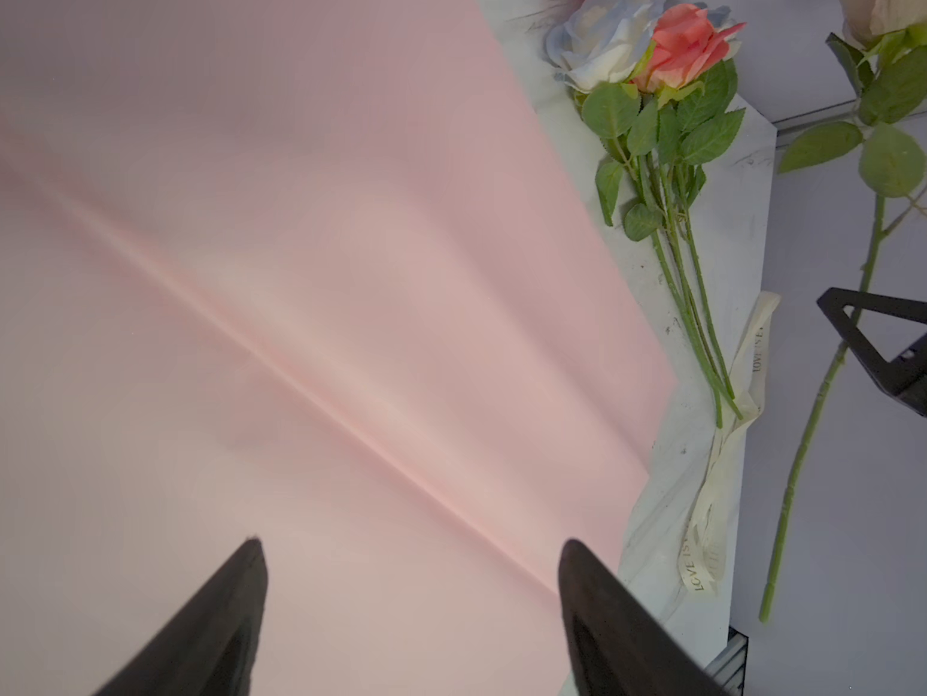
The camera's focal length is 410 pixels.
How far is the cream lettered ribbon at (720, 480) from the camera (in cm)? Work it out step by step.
Physical size ~ 38.7 cm
Endpoints: (694, 592), (766, 291)
Apparent size = sqrt((766 - 694)**2 + (592 - 291)**2) = 309 px
Distance from the camera = focal length * physical size / apparent size = 410 * 38.7 / 309 = 51.3 cm
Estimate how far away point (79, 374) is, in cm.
17.1
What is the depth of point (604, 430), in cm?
38.2
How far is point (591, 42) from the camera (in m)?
0.28
